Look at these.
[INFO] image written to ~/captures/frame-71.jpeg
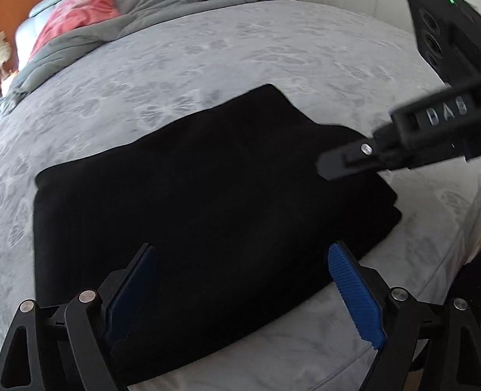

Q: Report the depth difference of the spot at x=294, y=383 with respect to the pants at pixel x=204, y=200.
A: Approx. -6.5 cm
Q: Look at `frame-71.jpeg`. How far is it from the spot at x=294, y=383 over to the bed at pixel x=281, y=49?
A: Approx. 56.0 cm
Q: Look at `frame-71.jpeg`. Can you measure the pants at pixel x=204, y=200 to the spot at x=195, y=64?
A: Approx. 37.7 cm
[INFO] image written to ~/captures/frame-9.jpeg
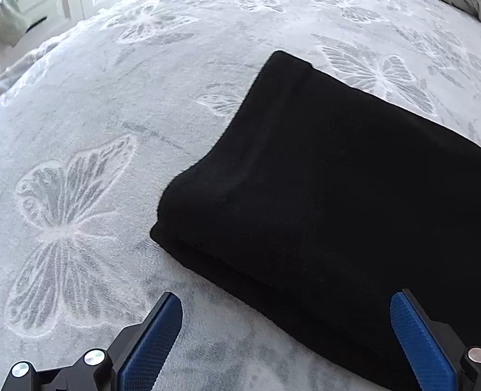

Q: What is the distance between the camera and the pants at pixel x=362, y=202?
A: Approx. 15.7 cm
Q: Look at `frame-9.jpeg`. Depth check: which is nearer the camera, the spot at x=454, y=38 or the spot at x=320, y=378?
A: The spot at x=320, y=378
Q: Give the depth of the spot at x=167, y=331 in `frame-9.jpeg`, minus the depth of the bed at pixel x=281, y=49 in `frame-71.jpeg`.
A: -35.6 cm
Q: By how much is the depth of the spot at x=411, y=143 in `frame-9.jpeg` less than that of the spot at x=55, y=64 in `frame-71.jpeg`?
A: 49.0 cm
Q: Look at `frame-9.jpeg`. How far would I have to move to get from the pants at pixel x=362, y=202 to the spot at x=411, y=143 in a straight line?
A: Approx. 6.6 cm
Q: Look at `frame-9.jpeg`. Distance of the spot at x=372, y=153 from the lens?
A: Approx. 17.3 cm
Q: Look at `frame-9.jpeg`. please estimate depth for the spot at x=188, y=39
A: Approx. 26.0 cm
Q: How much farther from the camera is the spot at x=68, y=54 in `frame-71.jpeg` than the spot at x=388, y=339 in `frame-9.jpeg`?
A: 58.0 cm
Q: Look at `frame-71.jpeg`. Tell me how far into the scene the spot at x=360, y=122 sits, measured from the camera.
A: Approx. 27.4 cm
